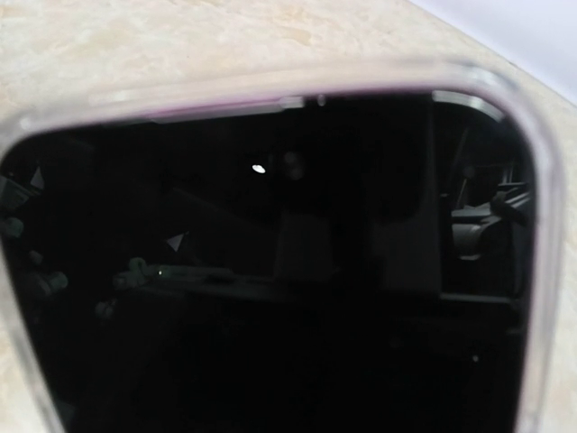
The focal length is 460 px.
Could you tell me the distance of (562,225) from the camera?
363 mm

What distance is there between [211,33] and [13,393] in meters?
0.36

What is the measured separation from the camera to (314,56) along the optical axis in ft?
1.45

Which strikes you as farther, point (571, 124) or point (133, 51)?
point (571, 124)

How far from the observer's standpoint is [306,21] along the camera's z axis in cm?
47.9

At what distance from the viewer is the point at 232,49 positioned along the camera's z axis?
1.400 feet

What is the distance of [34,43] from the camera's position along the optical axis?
393 mm

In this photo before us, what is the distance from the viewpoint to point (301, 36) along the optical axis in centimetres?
45.9

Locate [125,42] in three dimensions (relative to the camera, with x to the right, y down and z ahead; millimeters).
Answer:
(-151, -166, 410)

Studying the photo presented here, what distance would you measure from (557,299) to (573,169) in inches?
6.52

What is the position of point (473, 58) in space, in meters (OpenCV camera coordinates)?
(0.220, -0.184, 0.495)

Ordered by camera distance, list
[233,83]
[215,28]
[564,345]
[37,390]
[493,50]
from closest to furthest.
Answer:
[37,390] < [564,345] < [233,83] < [215,28] < [493,50]

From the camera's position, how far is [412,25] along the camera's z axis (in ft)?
1.69

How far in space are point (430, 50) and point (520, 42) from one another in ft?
0.47

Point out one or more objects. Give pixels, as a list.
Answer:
- purple phone [270, 271]

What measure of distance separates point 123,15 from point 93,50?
0.07 m

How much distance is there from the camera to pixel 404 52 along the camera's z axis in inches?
18.67

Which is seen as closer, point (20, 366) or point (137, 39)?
point (20, 366)
